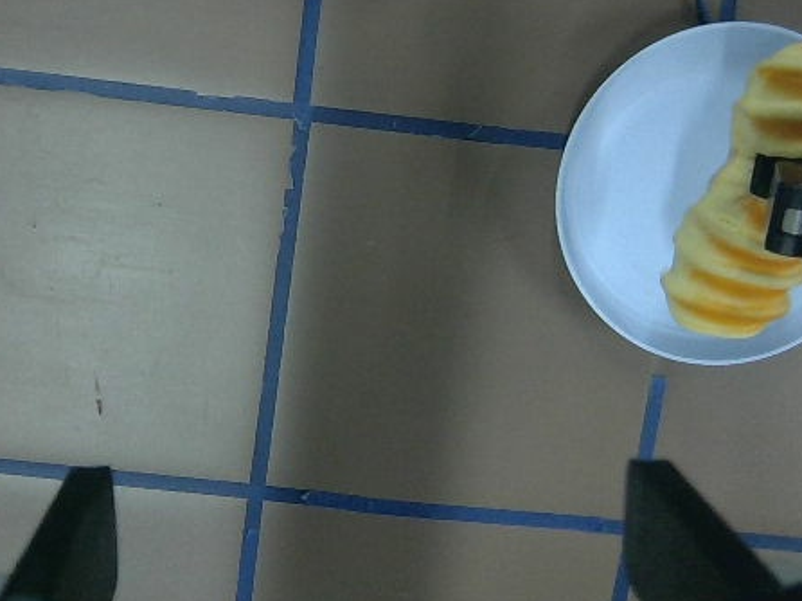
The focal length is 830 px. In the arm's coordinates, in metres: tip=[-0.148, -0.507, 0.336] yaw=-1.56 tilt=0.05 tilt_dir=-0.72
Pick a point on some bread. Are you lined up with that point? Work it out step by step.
Bread: pixel (729, 287)
Where the gripper would land: (307, 231)
Error right in the picture ≈ 0.196 m
Error up in the picture ≈ -0.016 m
Picture right, in the arm's axes = (cos(yaw), sin(yaw)) = (cos(-1.56), sin(-1.56)) = (0.011, -1.000)
Picture up, in the arm's axes = (-sin(yaw), cos(yaw)) = (1.000, 0.011)
Move = error right * picture right + error up * picture up = 0.196 * (0.011, -1.000) + (-0.016) * (1.000, 0.011) = (-0.014, -0.196) m
Target = tip + move = (-0.148, -0.507) + (-0.014, -0.196) = (-0.162, -0.703) m
Length of the move = sqrt((-0.014)^2 + (-0.196)^2) = 0.196 m
Lined up (within 0.02 m)? 0.196 >= 0.02, so no
